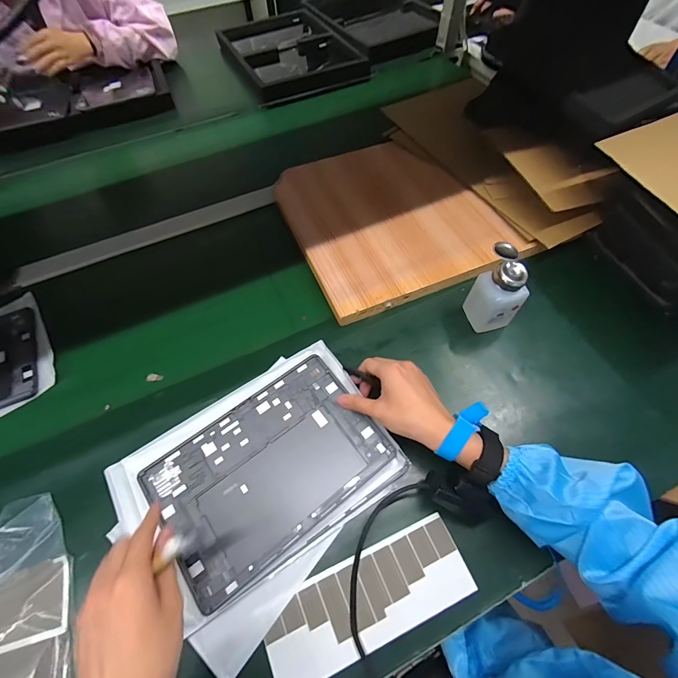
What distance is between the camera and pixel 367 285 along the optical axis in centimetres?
52.8

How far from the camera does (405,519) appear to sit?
1.327 ft

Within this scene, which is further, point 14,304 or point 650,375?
point 14,304

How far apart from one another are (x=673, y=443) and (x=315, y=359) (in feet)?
1.500

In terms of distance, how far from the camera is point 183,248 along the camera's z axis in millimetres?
740

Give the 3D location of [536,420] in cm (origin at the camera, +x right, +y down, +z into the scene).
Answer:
(25.4, 10.5, 45.2)

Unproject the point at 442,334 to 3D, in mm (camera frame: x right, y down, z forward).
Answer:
(152, -7, 513)

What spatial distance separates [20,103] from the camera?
0.816m

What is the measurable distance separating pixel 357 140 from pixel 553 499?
3.737ft

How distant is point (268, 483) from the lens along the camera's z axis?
15.89 inches

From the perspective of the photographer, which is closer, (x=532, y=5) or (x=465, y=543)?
(x=465, y=543)

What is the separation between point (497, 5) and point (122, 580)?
4.850 feet

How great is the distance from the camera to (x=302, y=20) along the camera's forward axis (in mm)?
1103

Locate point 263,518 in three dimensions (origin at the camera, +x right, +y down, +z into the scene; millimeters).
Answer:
(-84, 199, 388)

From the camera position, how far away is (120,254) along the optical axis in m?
0.685

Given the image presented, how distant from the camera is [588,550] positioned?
0.333 metres

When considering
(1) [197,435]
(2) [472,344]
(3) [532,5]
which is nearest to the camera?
(1) [197,435]

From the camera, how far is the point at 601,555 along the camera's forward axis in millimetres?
327

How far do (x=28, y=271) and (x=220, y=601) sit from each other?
0.611 m

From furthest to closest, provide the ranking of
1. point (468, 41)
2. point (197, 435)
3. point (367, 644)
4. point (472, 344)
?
point (468, 41)
point (472, 344)
point (197, 435)
point (367, 644)

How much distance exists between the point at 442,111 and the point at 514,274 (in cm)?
68.4

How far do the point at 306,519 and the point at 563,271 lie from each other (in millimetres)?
517

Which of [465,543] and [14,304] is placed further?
[14,304]
